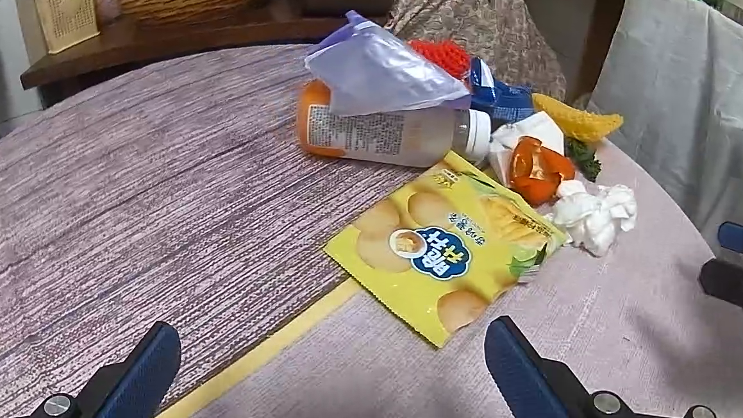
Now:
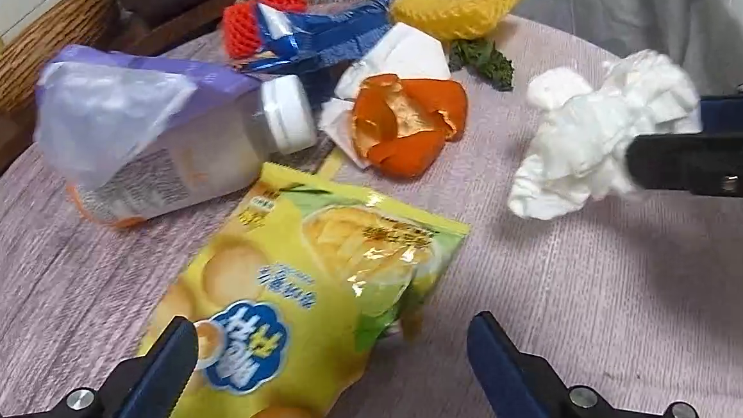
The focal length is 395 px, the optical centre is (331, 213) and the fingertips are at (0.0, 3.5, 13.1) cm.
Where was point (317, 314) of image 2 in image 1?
[486, 250]
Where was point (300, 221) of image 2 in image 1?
[477, 195]
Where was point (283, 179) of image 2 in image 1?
[464, 167]
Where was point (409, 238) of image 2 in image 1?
[540, 229]
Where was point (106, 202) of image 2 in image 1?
[332, 129]
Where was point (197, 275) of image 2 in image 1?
[404, 201]
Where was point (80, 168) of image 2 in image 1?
[356, 97]
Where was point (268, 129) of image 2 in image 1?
[466, 139]
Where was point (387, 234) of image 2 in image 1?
[528, 222]
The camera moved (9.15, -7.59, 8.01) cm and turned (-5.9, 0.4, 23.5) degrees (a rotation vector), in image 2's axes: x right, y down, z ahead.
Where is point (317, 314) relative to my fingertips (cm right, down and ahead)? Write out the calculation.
In image 1: (486, 250)
Lens distortion: small
Without the rotation = (486, 250) rotated by (5.9, -0.4, -23.5) degrees = (477, 146)
Shift in y = 146 - 314 = -168 px
Pixels from centre = 146 - 213 = -67 px
Depth = (focal length × move down - pixels from centre × move ahead) / shift = (395 × (-7.59) - (-67) × 8.01) / (-168) = (-2998.05 - (-536.67)) / (-168) = -2461.38 / (-168) = 14.7 cm
Right of the camera = (x - centre x) × depth / focal length = (317 - 331) × 14.7 / 395 = -0.5 cm
Down from the camera = (y - centre y) × depth / focal length = (314 - 213) × 14.7 / 395 = 3.8 cm
Offset = (right, down, depth) - fingertips = (-0.5, 3.8, 14.7) - (0.0, 3.5, 13.1) = (-0.5, 0.3, 1.6) cm
Would closing now pinch that exact spot? maybe
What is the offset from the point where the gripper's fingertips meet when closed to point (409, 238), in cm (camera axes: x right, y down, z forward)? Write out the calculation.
In image 1: (540, 229)
Lens distortion: too large to triangulate
Depth ≈ 14.7 cm
Right of the camera = (x - centre x) × depth / focal length = (409 - 331) × 14.7 / 395 = 2.9 cm
Down from the camera = (y - centre y) × depth / focal length = (238 - 213) × 14.7 / 395 = 0.9 cm
Offset = (right, down, depth) - fingertips = (2.9, 0.9, 14.7) - (0.0, 3.5, 13.1) = (2.9, -2.6, 1.6) cm
Would closing now pinch that exact spot? no
